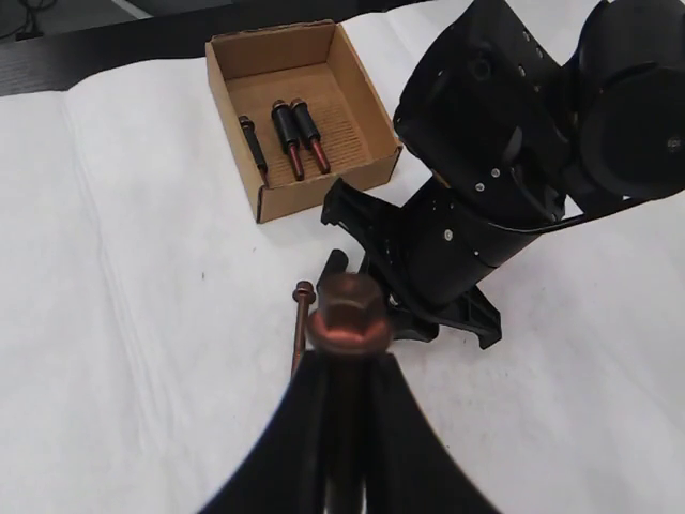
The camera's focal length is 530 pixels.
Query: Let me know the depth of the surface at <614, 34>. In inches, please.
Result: About 8.5 inches.
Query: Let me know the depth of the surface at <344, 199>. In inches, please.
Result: About 12.7 inches.
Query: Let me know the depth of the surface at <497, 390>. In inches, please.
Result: About 14.5 inches.
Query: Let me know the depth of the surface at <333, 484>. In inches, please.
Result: About 4.1 inches.
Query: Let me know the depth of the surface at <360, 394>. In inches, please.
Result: About 4.0 inches.
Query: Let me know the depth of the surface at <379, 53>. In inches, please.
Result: About 21.9 inches.
